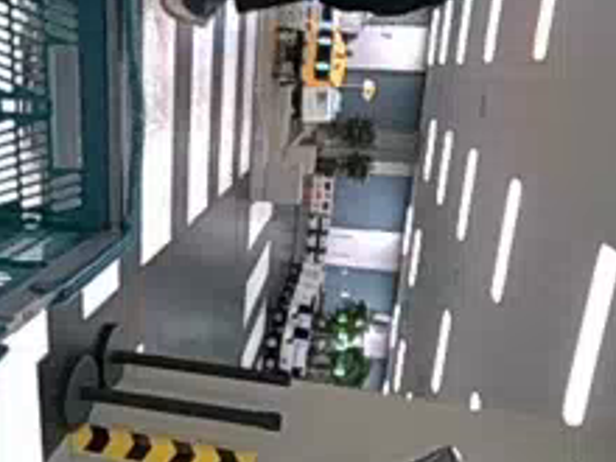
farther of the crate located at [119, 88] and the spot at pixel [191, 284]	the spot at pixel [191, 284]
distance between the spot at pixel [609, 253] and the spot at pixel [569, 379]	98 centimetres
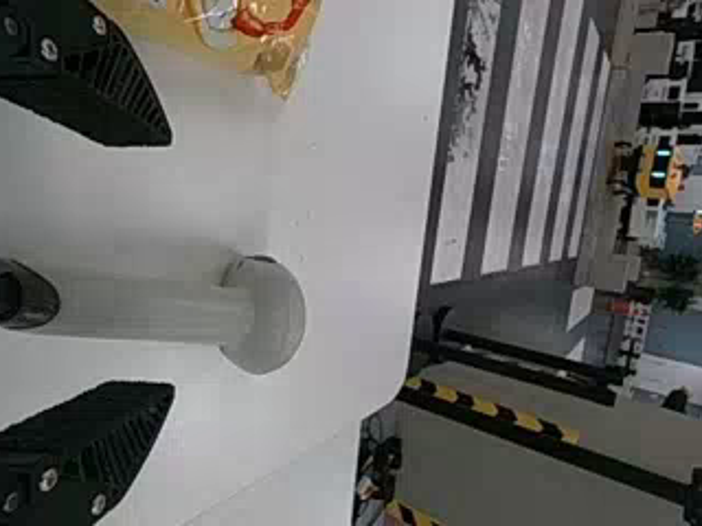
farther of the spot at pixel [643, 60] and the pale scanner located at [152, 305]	the spot at pixel [643, 60]
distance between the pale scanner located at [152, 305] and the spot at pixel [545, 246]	451 centimetres
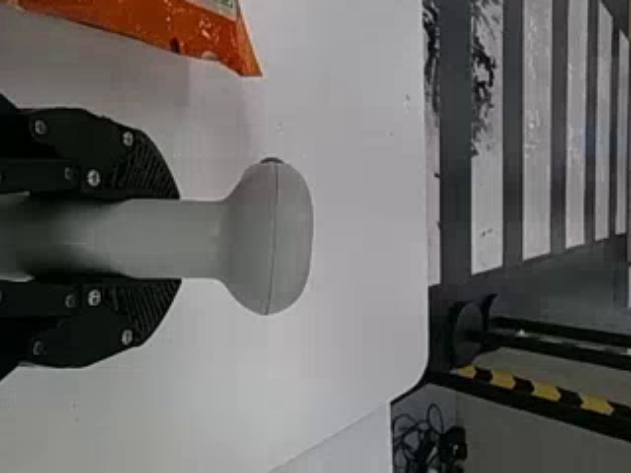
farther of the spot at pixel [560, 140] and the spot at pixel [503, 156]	the spot at pixel [560, 140]
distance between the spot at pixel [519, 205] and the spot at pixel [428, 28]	135 centimetres
